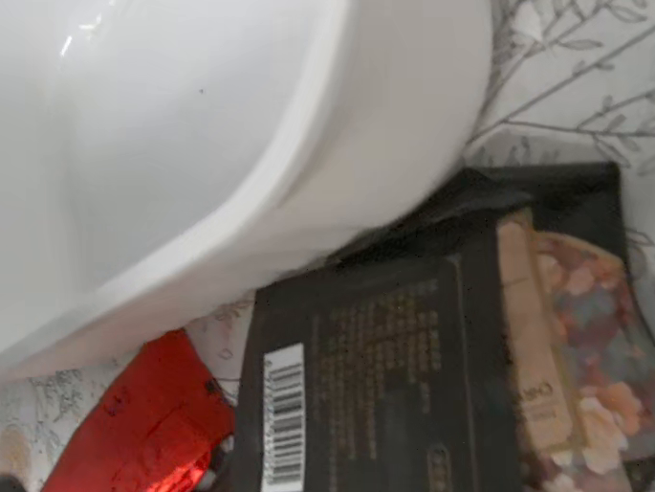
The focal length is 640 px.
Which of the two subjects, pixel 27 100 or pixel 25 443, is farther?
pixel 25 443

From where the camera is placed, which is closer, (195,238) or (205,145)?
(195,238)

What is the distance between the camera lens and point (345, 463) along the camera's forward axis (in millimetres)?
155

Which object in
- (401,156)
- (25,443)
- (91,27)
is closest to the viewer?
(401,156)

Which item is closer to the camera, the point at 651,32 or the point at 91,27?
the point at 651,32

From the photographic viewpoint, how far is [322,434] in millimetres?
164

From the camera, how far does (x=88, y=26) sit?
288 mm

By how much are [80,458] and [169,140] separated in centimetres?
10.9

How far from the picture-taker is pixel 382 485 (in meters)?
0.146

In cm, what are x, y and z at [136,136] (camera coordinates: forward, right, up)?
(26.0, -7.3, 4.0)

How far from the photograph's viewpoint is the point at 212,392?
0.727 feet

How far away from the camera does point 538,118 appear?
0.144m

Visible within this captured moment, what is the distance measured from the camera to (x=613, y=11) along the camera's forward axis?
13.3 centimetres

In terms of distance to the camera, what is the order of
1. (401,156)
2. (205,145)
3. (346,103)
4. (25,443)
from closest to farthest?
(346,103) < (401,156) < (205,145) < (25,443)

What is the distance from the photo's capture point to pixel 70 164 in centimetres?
29.7

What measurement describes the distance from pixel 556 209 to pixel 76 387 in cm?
23.5

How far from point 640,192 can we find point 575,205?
0.044 ft

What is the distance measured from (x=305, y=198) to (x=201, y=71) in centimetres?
11.9

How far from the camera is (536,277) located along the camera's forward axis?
0.447 ft

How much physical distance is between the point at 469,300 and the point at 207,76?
129 mm

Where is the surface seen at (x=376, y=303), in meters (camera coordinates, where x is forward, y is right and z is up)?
(0.163, 0.013, -0.014)

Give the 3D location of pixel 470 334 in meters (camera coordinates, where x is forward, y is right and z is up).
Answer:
(0.142, 0.033, -0.018)
